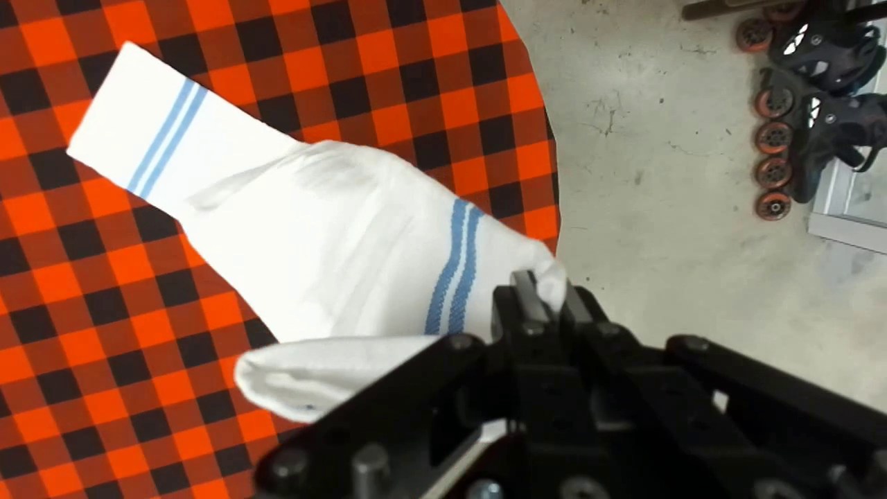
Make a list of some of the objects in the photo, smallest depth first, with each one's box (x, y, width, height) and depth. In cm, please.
1. checkered tablecloth: [0, 0, 559, 498]; 59.2 cm
2. black inline skate: [737, 0, 150, 96]; 130.3 cm
3. black inline skate: [755, 70, 132, 150]; 141.7 cm

